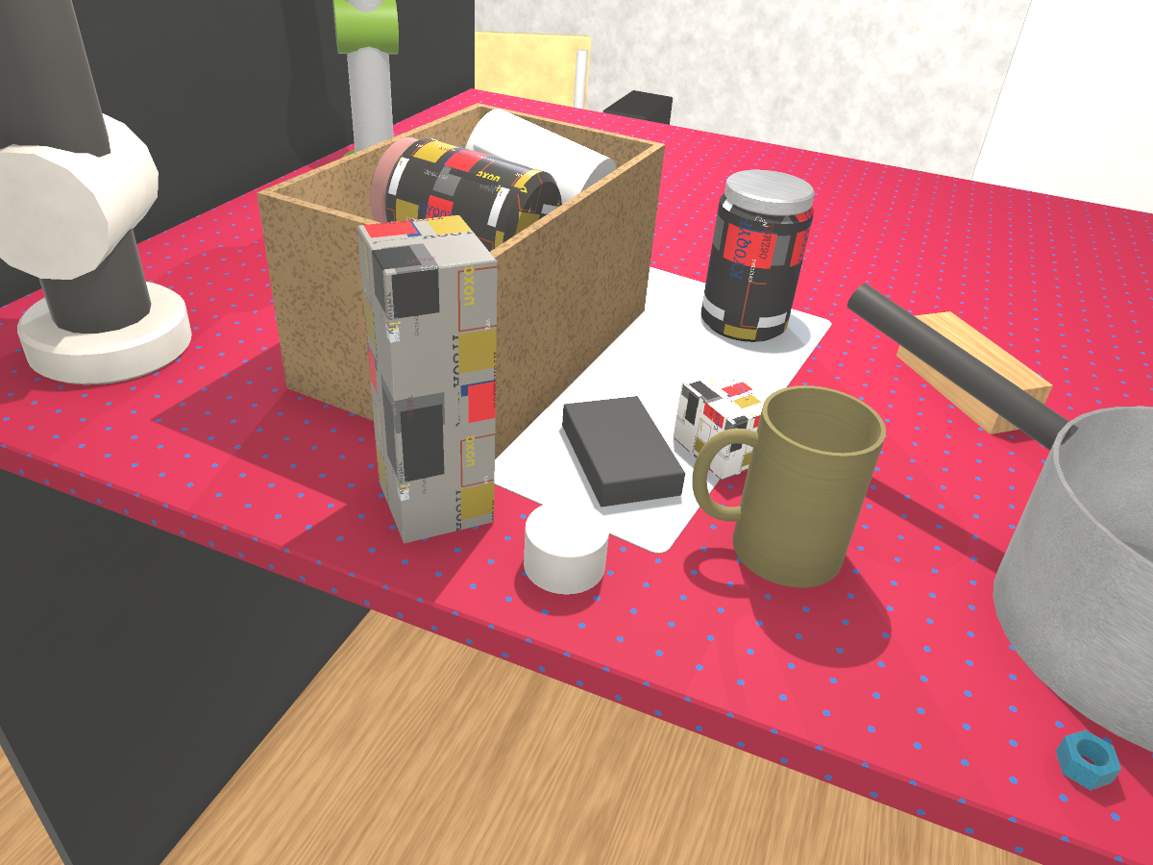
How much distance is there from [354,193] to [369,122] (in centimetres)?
39.2

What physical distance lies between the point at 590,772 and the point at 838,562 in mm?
1014

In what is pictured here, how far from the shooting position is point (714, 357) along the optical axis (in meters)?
0.823

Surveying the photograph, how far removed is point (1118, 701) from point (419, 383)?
44.2cm

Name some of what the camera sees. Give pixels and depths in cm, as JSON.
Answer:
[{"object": "cylinder", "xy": [565, 547], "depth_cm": 55.2}]

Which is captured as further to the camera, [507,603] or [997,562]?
[997,562]

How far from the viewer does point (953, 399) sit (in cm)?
78.4

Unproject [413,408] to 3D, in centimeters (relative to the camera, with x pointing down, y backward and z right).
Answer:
(-1.4, -53.2, -10.0)

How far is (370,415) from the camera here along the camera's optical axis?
0.703m

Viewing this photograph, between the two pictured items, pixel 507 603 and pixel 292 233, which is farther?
pixel 292 233

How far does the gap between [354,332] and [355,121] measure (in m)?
0.518

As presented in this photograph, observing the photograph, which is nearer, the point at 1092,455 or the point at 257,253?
the point at 1092,455

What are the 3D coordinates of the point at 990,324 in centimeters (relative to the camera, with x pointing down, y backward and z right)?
(-11.4, -91.8, 43.6)

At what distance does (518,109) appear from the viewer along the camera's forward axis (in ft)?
4.737

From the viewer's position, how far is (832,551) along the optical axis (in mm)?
570

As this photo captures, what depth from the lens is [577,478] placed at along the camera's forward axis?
2.172ft

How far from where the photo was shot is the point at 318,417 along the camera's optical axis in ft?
2.313

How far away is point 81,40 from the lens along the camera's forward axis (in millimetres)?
634
